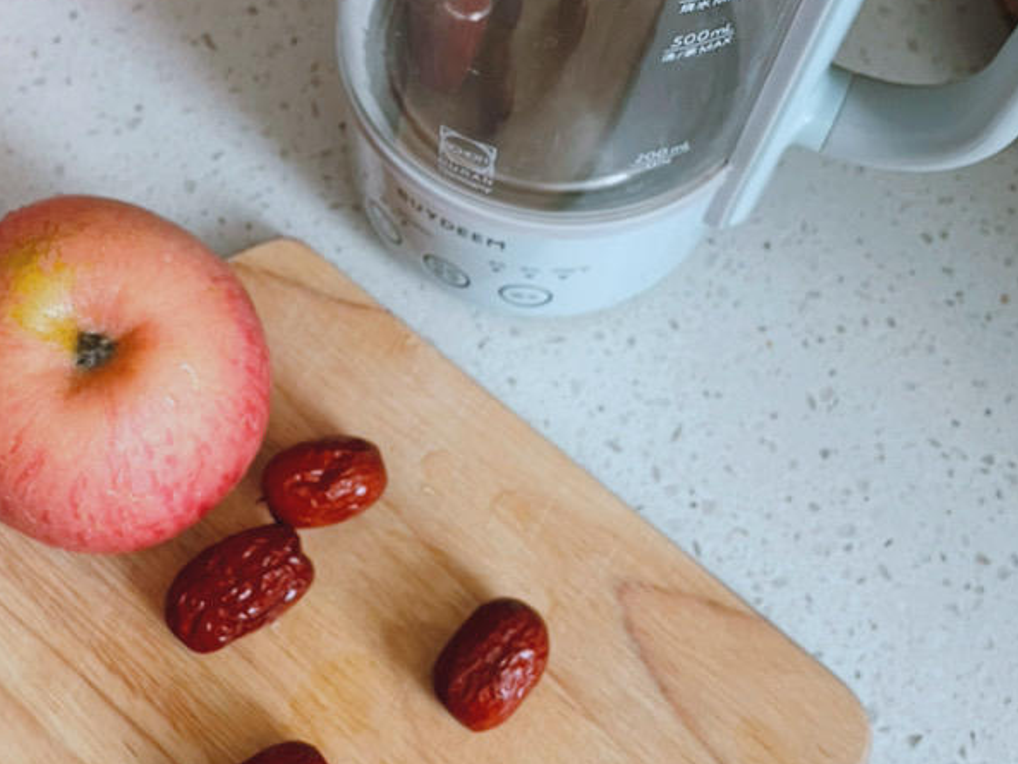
Estimate depth: the apple @ (x=95, y=375). (Unit: meters)
=> Looking through the camera, the apple @ (x=95, y=375) is about 0.501 metres away.
